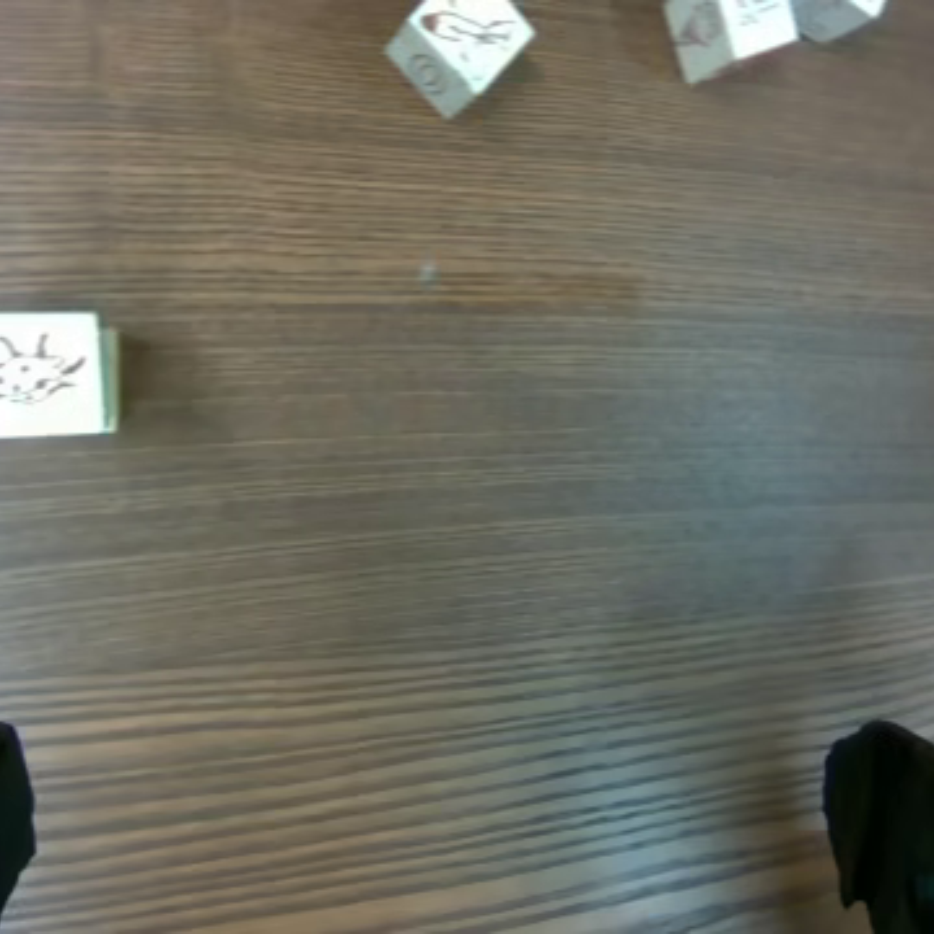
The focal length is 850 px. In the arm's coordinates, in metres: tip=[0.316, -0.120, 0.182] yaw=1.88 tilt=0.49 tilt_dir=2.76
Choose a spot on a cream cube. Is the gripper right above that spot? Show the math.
Cream cube: at (460, 40)
Spot straight below the gripper: (251, 521)
Error right in the image: about 0.060 m
Error up in the image: about 0.151 m
Image right, in the arm's axes = (cos(yaw), sin(yaw)) = (cos(1.88), sin(1.88)) = (-0.304, 0.953)
Image up, in the arm's axes = (-sin(yaw), cos(yaw)) = (-0.953, -0.304)
Move = error right * image right + error up * image up = 0.060 * (-0.304, 0.953) + 0.151 * (-0.953, -0.304) = (-0.162, 0.011) m
New position = tip + move = (0.316, -0.120) + (-0.162, 0.011) = (0.154, -0.109) m
Length of the move = sqrt((-0.162)^2 + 0.011^2) = 0.162 m
Lined up (within 0.02 m)? 0.162 >= 0.02, so no
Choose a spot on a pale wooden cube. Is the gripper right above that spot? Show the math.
Pale wooden cube: at (40, 354)
Spot straight below the gripper: (251, 521)
Error right in the image: about -0.055 m
Error up in the image: about 0.051 m
Image right, in the arm's axes = (cos(yaw), sin(yaw)) = (cos(1.88), sin(1.88)) = (-0.304, 0.953)
Image up, in the arm's axes = (-sin(yaw), cos(yaw)) = (-0.953, -0.304)
Move = error right * image right + error up * image up = -0.055 * (-0.304, 0.953) + 0.051 * (-0.953, -0.304) = (-0.032, -0.068) m
New position = tip + move = (0.316, -0.120) + (-0.032, -0.068) = (0.284, -0.188) m
Length of the move = sqrt((-0.032)^2 + (-0.068)^2) = 0.075 m
Lined up (within 0.02 m)? 0.075 >= 0.02, so no
